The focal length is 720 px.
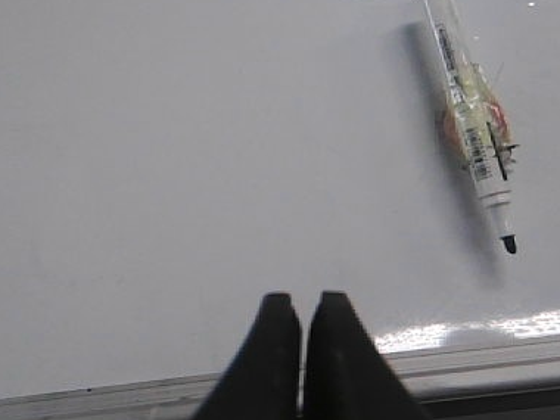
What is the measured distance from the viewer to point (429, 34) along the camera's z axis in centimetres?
35.8

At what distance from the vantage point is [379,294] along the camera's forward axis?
1.082 feet

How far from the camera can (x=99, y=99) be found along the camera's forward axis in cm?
35.7

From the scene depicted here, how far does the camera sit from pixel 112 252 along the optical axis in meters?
0.339

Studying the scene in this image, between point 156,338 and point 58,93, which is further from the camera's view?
point 58,93

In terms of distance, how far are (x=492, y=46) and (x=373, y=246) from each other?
0.390 ft

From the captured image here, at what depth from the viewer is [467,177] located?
0.340 m

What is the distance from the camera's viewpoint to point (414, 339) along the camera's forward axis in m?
0.325

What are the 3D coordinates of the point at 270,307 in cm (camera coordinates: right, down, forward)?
(-0.1, 1.5, 11.3)

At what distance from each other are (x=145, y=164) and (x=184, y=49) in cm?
6.2

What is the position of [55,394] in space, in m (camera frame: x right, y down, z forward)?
(-0.096, 0.078, 0.326)

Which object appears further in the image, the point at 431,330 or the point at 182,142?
the point at 182,142

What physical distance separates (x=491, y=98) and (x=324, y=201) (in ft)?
0.302

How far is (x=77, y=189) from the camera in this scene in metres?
0.347

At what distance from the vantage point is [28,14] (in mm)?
369

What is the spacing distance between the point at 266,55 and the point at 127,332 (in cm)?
14.6

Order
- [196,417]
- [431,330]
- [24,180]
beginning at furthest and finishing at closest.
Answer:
[24,180] > [431,330] > [196,417]

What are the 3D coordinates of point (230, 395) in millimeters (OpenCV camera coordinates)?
(-6, 21, 85)

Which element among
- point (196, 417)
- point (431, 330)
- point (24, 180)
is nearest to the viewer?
point (196, 417)

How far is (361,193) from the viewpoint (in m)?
0.340

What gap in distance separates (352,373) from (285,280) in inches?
9.59

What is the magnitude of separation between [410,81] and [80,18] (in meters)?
0.170
